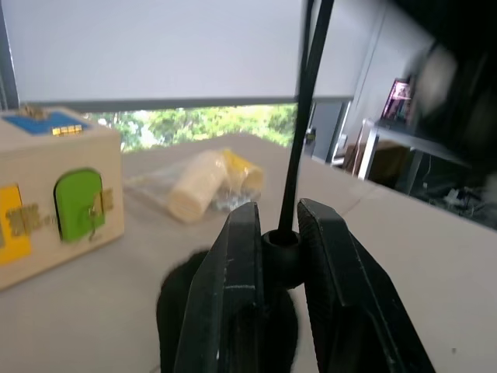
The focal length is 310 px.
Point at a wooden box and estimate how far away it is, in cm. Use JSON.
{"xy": [60, 186], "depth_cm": 25.3}
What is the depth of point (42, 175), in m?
0.240
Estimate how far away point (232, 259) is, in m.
0.068
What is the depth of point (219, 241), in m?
0.078
